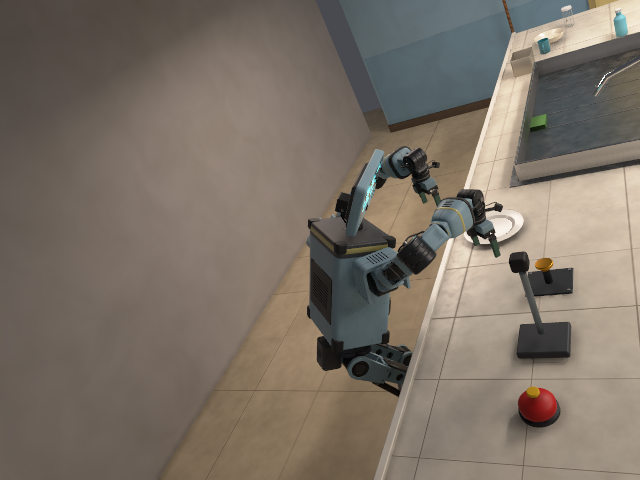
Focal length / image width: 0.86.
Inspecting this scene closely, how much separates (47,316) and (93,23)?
1.82m

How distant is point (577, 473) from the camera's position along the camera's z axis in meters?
1.41

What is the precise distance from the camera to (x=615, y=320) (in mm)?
1749

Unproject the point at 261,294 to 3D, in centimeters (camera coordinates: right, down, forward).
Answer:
(-47.3, 44.1, 445.9)

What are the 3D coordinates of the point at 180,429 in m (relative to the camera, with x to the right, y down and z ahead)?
(-0.901, 1.225, 3.564)

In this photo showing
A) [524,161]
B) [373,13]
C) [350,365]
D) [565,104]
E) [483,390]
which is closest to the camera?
[483,390]

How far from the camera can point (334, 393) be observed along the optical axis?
3.33m

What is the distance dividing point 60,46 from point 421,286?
271.6 centimetres

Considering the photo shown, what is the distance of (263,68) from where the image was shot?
4923 mm

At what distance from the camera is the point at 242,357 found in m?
4.04

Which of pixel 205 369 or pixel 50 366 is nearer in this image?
pixel 50 366

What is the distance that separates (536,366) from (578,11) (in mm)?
4510

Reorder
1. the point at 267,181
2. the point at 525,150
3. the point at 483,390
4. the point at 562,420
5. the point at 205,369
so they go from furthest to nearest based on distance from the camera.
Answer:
the point at 267,181 → the point at 205,369 → the point at 525,150 → the point at 483,390 → the point at 562,420

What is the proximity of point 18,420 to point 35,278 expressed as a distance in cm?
70.8

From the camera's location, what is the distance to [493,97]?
362.0cm

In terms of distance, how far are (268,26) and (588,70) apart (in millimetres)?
2881

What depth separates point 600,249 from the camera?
204.3 cm

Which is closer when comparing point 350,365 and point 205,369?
point 350,365

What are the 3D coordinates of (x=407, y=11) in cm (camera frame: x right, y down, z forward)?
(89.2, -233.0, 562.4)

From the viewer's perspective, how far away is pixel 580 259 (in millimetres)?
2044

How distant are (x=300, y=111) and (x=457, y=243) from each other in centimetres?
326.0

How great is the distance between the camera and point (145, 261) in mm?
3510

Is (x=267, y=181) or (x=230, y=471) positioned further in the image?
(x=267, y=181)
